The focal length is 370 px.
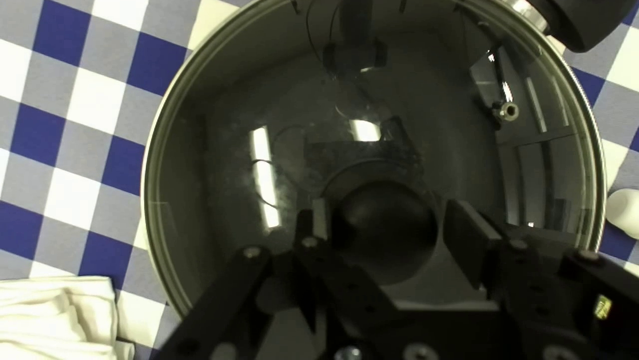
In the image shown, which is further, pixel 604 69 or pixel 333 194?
pixel 604 69

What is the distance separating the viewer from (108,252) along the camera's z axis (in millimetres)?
327

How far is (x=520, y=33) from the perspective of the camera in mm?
184

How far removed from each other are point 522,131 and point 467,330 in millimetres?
149

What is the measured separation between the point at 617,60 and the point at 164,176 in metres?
0.348

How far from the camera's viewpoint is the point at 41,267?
1.085 feet

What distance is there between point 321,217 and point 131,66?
247mm

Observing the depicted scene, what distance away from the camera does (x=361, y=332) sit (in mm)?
81

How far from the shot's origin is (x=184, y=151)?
0.688 ft

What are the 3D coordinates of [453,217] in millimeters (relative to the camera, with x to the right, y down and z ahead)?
(60, 17, 164)

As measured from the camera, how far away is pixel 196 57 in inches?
7.50

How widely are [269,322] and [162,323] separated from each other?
267 mm

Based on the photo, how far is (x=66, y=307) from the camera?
310mm

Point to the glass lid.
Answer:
(375, 153)

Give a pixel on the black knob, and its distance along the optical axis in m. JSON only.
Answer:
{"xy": [384, 233], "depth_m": 0.153}

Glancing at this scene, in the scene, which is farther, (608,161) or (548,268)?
(608,161)

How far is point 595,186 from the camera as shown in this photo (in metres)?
0.186

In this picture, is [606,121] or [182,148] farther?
[606,121]

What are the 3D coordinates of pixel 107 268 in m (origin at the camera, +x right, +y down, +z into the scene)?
(-0.190, 0.080, 0.329)
